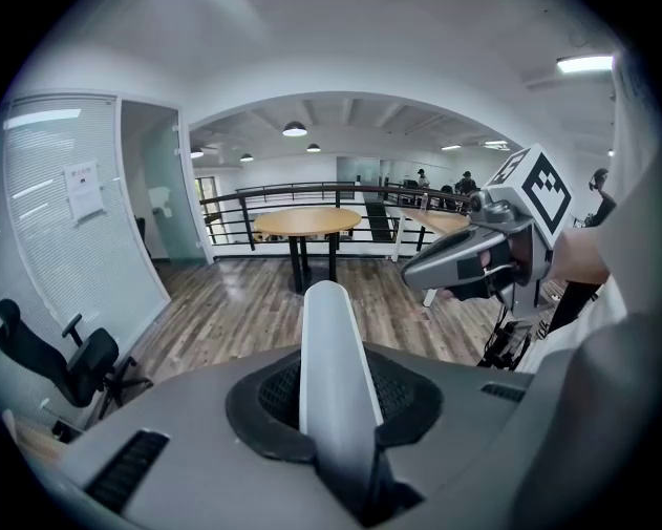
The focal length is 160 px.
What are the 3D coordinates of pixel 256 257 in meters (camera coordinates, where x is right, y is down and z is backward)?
(-1.162, -0.115, -2.338)

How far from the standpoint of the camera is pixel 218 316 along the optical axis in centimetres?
131.7

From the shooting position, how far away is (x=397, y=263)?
7.048 feet

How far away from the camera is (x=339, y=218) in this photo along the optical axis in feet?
4.39

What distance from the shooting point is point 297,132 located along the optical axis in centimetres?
279.5

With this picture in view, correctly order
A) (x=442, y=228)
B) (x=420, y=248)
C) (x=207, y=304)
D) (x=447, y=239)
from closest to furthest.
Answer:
(x=447, y=239), (x=442, y=228), (x=207, y=304), (x=420, y=248)

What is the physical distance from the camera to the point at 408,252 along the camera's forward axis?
2.29 metres

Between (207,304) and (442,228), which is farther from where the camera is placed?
(207,304)

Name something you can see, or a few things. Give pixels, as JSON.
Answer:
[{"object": "handle", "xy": [336, 384]}]

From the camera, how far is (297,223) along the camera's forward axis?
1.23 metres

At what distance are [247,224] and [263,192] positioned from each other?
54.3cm

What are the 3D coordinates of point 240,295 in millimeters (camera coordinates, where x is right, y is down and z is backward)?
(-990, 335, -1587)

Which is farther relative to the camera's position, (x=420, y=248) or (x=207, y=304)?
(x=420, y=248)

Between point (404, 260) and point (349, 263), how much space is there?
832 mm

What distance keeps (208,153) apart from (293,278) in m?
5.42

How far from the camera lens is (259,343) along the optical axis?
1107 millimetres

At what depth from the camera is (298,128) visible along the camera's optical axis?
2.63 meters

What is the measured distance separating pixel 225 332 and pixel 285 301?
62.9cm
